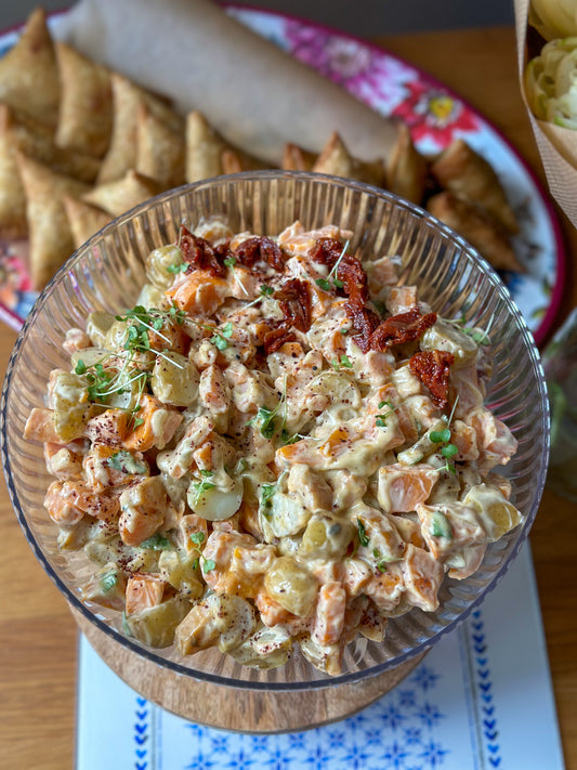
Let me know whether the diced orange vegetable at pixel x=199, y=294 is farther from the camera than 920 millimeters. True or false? false
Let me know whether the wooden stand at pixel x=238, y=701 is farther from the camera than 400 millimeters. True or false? true
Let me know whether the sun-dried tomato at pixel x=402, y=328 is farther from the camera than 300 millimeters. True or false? true
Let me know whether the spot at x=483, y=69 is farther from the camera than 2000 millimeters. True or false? false
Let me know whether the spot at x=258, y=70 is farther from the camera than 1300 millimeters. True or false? false
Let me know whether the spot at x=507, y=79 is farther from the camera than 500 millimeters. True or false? true
